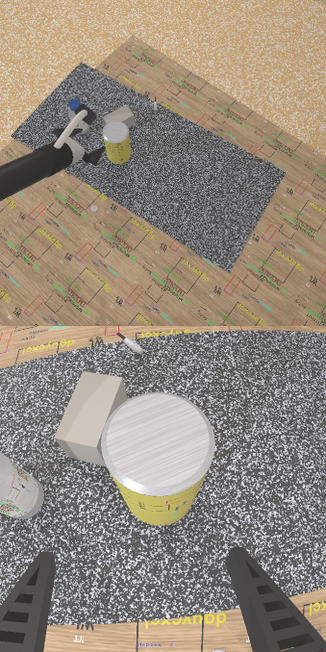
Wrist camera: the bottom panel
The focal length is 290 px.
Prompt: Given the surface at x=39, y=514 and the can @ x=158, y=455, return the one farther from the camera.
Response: The surface at x=39, y=514.

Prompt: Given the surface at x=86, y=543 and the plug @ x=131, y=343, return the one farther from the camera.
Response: The plug @ x=131, y=343.

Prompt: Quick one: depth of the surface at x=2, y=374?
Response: 31.9 cm.

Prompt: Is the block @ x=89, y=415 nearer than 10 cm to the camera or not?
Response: No.

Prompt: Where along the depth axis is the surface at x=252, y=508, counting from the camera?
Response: 27.3 cm.

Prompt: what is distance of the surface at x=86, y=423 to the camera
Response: 24.3 cm.

